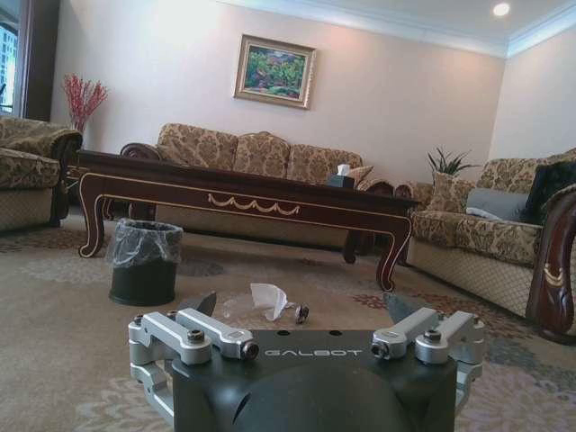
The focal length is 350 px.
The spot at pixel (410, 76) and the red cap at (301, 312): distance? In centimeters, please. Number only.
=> 353
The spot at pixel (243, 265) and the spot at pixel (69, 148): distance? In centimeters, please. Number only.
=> 139
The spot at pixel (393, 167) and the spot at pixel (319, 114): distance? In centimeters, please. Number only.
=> 102
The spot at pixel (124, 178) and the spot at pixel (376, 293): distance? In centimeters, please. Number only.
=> 136
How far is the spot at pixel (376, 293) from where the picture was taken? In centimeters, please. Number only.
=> 179
